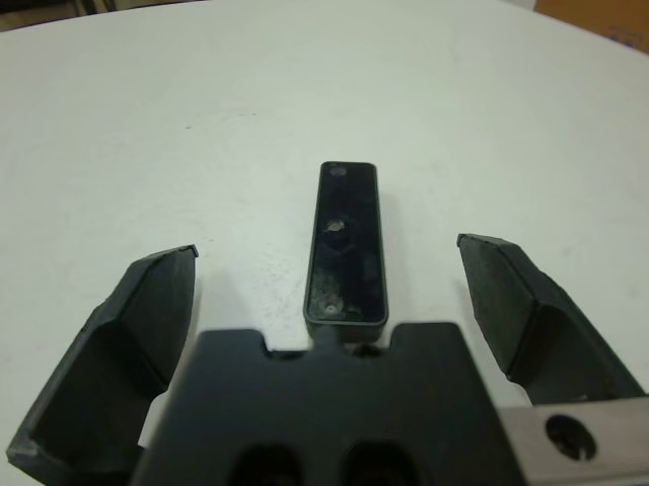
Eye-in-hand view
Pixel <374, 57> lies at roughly 29.3 centimeters from the camera.
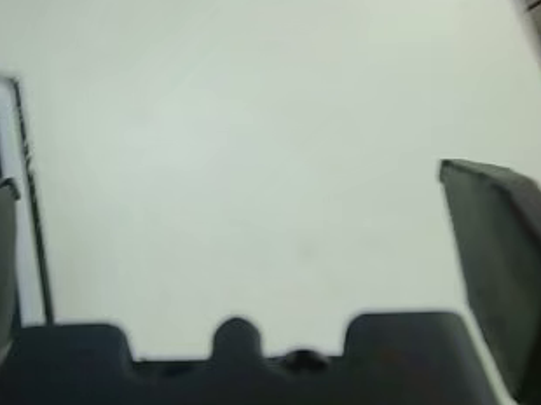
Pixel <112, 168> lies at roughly 23.1 centimeters from the camera.
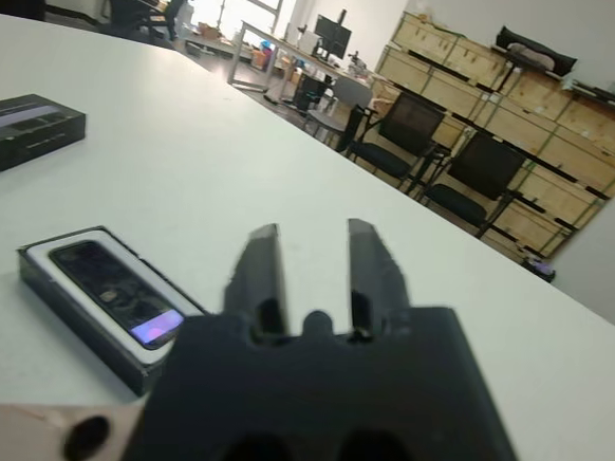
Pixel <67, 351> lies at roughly 16.5 centimeters from the camera.
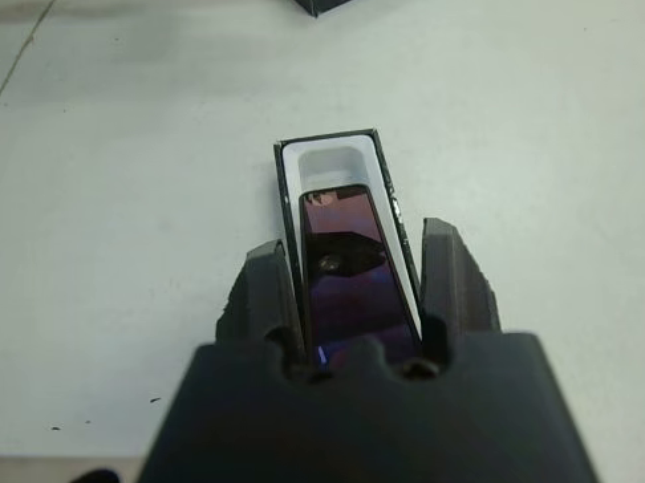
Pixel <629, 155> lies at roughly 19.8 centimeters from the camera.
